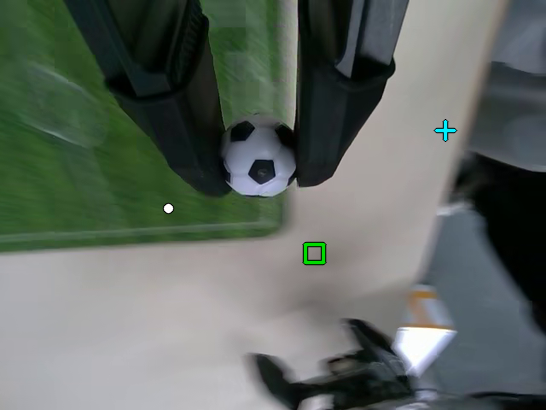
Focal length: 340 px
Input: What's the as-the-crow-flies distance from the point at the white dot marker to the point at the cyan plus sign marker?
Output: 17 centimetres.
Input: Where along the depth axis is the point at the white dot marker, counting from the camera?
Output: 22 centimetres.
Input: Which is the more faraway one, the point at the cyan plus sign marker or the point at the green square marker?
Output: The point at the green square marker.
